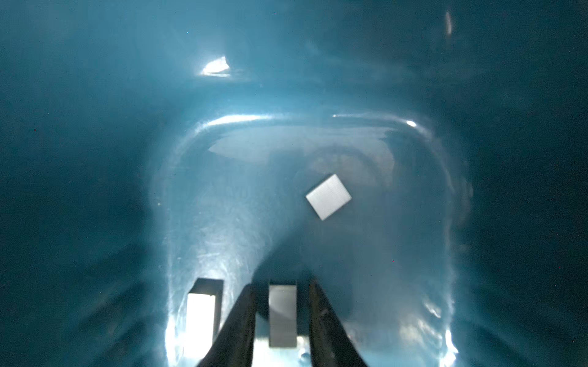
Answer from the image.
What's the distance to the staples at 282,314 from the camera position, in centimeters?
9.3 centimeters, roughly.
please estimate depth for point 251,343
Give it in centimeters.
Roughly 8.1 centimeters.
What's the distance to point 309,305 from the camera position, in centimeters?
It's about 9.0 centimeters away.
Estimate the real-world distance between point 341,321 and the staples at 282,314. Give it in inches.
I'd say 1.1 inches.
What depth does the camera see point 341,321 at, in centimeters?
Roughly 9.5 centimeters from the viewpoint.
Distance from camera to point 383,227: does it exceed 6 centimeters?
Yes.
